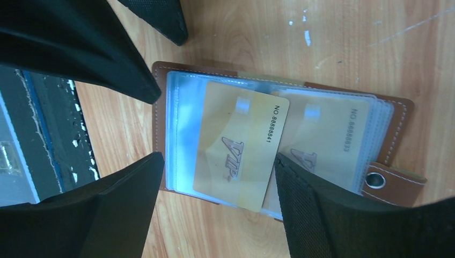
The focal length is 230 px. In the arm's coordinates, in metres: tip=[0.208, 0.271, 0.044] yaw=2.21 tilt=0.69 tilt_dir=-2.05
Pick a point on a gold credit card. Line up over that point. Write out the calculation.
Gold credit card: pixel (243, 113)
Going straight down, the gripper lands at: (223, 151)
Offset right in the picture ≈ 0.014 m
Offset up in the picture ≈ 0.028 m
Picture right, in the arm's axes = (cos(yaw), sin(yaw)) = (cos(2.21), sin(2.21)) = (-0.597, 0.803)
Picture up, in the arm's axes = (-sin(yaw), cos(yaw)) = (-0.803, -0.597)
Move = offset right × picture right + offset up × picture up = 0.014 × (-0.597, 0.803) + 0.028 × (-0.803, -0.597) = (-0.031, -0.005) m
Goal = tip + move = (0.208, 0.271) + (-0.031, -0.005) = (0.177, 0.266) m
Length of the move = √((-0.031)² + (-0.005)²) = 0.031 m
Already lined up (within 0.02 m)? 0.031 ≥ 0.02, so no
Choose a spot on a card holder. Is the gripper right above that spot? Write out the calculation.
Card holder: pixel (403, 105)
Going straight down, the gripper lands at: (223, 151)
Offset right in the picture ≈ 0.102 m
Offset up in the picture ≈ 0.038 m
Picture right, in the arm's axes = (cos(yaw), sin(yaw)) = (cos(2.21), sin(2.21)) = (-0.597, 0.803)
Picture up, in the arm's axes = (-sin(yaw), cos(yaw)) = (-0.803, -0.597)
Move = offset right × picture right + offset up × picture up = 0.102 × (-0.597, 0.803) + 0.038 × (-0.803, -0.597) = (-0.091, 0.059) m
Goal = tip + move = (0.208, 0.271) + (-0.091, 0.059) = (0.117, 0.330) m
Length of the move = √((-0.091)² + 0.059²) = 0.108 m
Lined up (within 0.02 m)? 0.108 ≥ 0.02, so no
